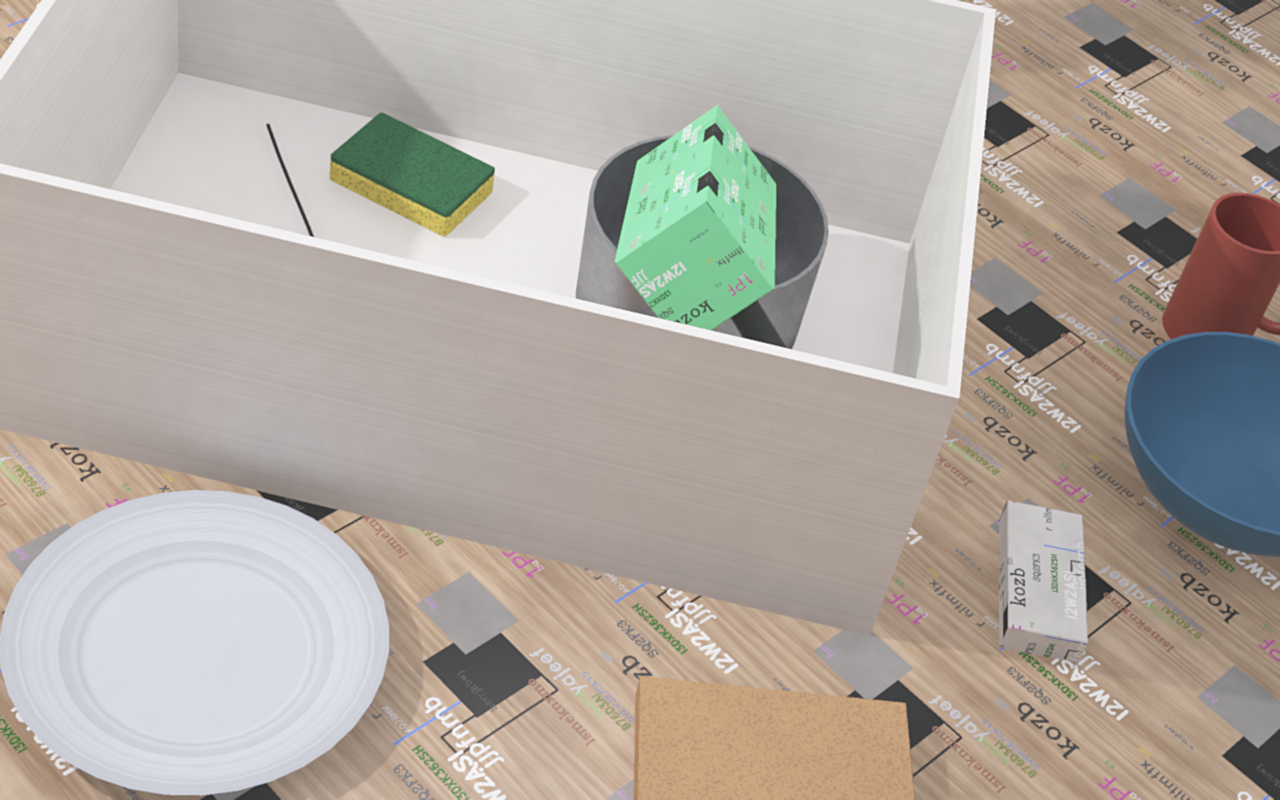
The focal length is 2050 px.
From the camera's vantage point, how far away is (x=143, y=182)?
150.5 cm

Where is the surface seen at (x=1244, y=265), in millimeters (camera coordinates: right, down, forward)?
(438, -97, 1485)

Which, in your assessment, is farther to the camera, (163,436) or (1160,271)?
(1160,271)

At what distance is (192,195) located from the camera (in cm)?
150.3

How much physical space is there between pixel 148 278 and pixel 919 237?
0.59 m

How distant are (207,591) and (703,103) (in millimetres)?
538

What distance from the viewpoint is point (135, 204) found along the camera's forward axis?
1.17 m

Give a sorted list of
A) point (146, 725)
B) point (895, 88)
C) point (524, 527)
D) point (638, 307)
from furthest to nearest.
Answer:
point (895, 88) > point (638, 307) > point (524, 527) > point (146, 725)

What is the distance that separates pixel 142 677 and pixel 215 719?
0.172ft

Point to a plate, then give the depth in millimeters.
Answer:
(194, 642), 1225 millimeters

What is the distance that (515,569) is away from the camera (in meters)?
1.31

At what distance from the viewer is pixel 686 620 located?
51.15 inches

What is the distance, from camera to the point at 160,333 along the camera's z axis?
4.054 feet

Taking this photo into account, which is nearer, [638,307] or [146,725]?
[146,725]

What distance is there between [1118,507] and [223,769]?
0.64m

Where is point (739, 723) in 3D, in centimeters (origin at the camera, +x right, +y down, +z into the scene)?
(5.9, 19.3, 122.4)

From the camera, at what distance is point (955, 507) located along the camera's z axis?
1.40m

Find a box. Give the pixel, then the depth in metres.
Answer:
(1042, 582), 1.338 metres

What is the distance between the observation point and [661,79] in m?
1.52
